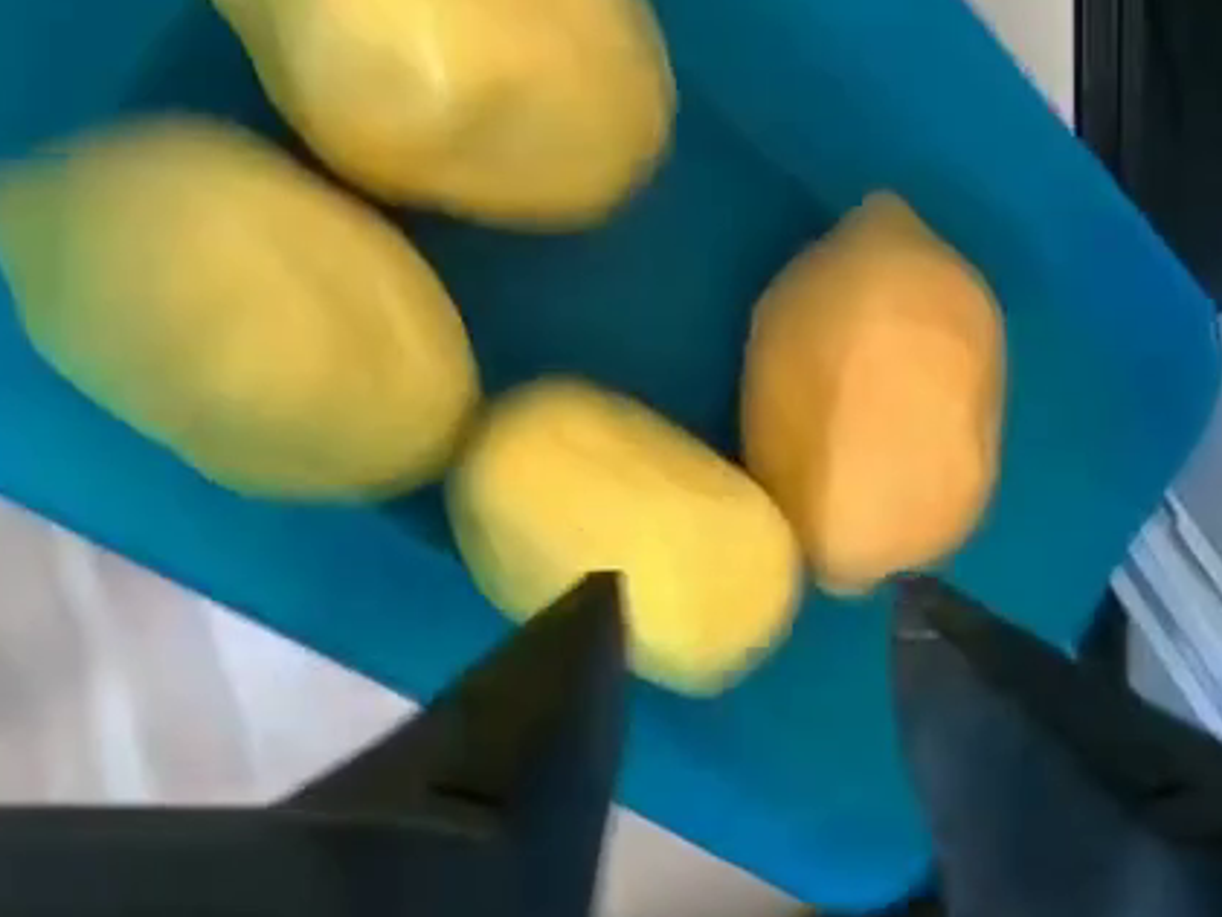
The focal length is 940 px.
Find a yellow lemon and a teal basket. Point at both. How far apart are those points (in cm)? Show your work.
Yellow lemon: at (233, 306), depth ≈ 11.3 cm
Teal basket: at (854, 85), depth ≈ 17.5 cm
Gap across the image ≈ 10.0 cm
Depth gap = 17.5 - 11.3 = 6.2 cm
Total distance = √(gap across the image² + depth gap²) = √(10.0² + 6.2²) = 11.8 cm
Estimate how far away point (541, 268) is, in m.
0.184
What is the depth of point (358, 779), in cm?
6.1
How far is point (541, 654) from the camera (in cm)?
8.1
